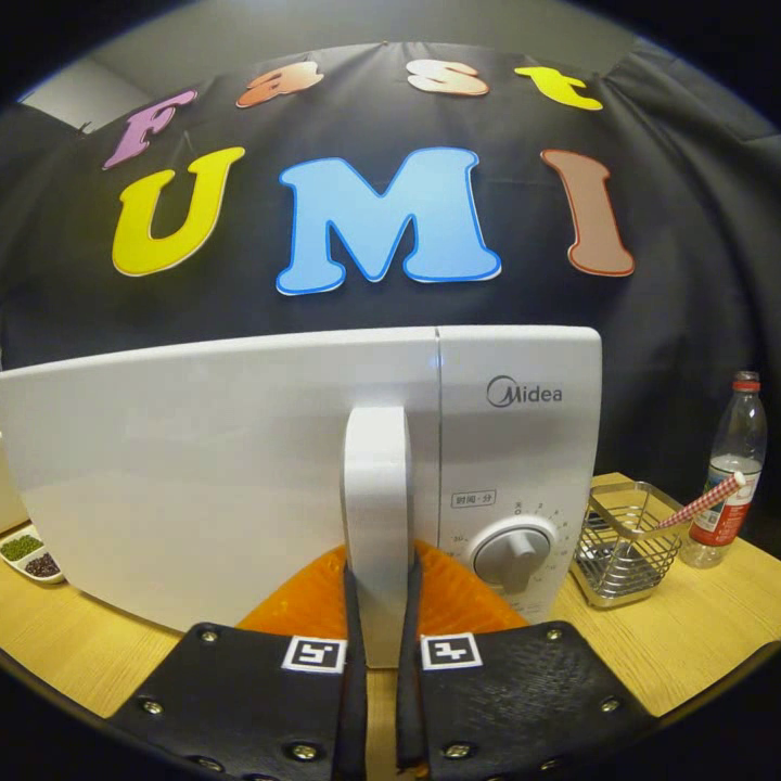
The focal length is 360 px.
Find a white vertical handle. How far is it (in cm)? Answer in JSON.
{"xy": [378, 511], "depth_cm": 10.7}
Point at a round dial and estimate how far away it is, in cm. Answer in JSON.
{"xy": [511, 555], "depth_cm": 13.3}
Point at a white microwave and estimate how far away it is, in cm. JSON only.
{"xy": [200, 477], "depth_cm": 14.2}
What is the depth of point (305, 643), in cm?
6.5
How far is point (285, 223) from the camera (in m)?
0.493
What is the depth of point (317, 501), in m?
0.140
